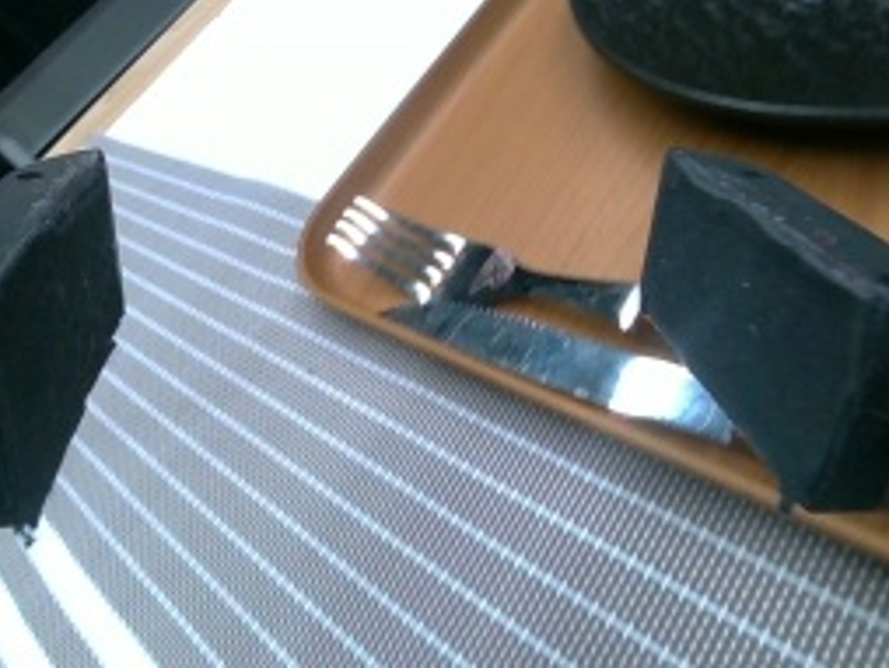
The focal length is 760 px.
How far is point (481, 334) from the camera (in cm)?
21.0
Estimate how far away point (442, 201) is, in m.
0.256
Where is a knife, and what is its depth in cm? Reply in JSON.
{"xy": [638, 386], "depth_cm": 17.7}
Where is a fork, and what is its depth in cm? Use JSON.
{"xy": [421, 257], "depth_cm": 24.1}
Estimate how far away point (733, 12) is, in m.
0.226
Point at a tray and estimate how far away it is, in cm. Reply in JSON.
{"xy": [519, 145], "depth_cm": 25.6}
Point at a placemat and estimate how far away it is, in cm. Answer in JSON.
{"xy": [323, 505], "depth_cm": 20.9}
